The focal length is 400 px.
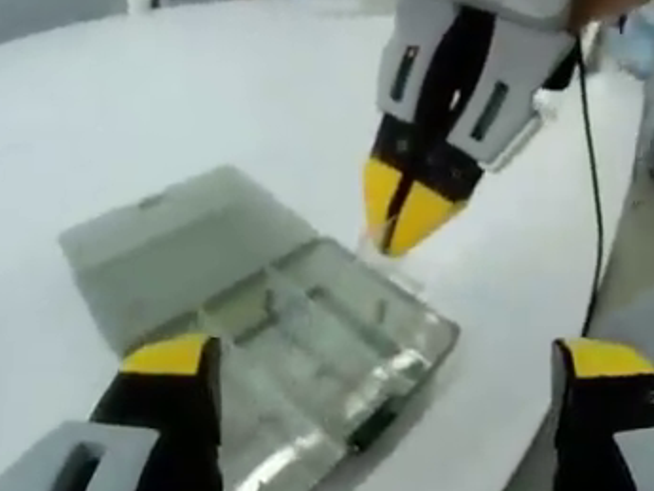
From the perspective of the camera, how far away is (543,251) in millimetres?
363

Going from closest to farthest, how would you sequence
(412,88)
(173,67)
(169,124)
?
1. (412,88)
2. (169,124)
3. (173,67)

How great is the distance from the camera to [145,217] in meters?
0.296

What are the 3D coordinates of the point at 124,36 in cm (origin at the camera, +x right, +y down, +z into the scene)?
(-47.2, -43.3, 72.8)

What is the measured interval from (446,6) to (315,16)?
101.6 centimetres

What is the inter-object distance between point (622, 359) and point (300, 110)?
504 mm

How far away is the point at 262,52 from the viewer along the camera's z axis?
27.75 inches

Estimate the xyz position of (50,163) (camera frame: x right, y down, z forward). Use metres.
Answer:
(-0.319, -0.074, 0.373)

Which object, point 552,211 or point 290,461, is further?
point 552,211

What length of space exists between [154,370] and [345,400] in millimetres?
175

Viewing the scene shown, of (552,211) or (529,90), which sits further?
(552,211)

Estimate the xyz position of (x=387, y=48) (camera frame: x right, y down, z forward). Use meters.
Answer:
(0.027, -0.091, 0.168)

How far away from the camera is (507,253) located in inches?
14.05

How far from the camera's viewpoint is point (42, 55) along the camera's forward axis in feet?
2.030

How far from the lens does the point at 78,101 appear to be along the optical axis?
48.3 cm

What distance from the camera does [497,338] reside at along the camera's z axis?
285 millimetres

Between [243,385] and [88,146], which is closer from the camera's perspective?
[243,385]

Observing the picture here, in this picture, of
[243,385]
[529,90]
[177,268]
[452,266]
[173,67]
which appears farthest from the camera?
[173,67]

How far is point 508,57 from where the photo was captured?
0.131 metres

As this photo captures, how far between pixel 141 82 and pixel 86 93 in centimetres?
9.3

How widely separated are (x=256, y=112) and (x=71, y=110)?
0.911 feet

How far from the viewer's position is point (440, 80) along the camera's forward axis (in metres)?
0.164

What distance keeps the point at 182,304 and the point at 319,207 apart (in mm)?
173
